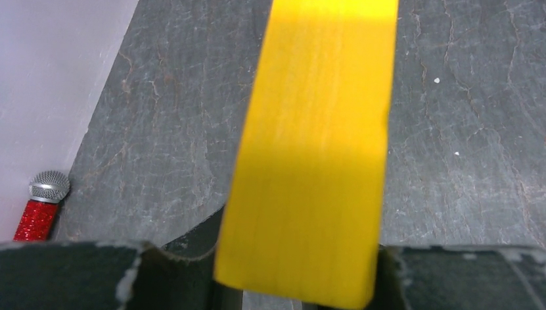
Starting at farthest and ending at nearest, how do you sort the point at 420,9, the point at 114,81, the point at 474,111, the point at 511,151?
the point at 114,81, the point at 420,9, the point at 474,111, the point at 511,151

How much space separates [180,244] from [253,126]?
0.038 meters

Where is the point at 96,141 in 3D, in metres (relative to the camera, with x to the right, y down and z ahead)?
(-0.305, -0.023, 0.492)

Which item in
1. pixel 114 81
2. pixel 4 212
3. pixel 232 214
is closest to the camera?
pixel 232 214

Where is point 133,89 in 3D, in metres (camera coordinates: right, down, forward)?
(-0.248, -0.116, 0.505)

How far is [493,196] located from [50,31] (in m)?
0.661

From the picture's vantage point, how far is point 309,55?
0.072 metres

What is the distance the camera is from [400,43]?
385 mm

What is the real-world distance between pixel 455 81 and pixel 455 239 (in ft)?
0.627

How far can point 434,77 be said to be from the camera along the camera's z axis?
0.358m

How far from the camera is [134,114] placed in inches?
19.12

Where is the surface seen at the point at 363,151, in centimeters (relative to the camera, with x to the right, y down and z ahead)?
(2.0, -0.1, 6.4)

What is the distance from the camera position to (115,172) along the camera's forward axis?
0.459 meters

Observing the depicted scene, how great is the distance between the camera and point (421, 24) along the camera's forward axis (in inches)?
15.16

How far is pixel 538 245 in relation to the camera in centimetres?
27.6

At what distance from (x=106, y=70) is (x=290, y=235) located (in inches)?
23.72

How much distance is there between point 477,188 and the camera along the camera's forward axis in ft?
1.006

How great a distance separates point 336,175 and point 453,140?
331mm

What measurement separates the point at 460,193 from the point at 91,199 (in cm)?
52.1

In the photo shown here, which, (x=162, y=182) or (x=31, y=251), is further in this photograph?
(x=162, y=182)

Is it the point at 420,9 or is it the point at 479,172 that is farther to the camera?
the point at 420,9

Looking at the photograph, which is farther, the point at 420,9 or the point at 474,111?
the point at 420,9

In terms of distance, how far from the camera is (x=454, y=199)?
12.20 inches
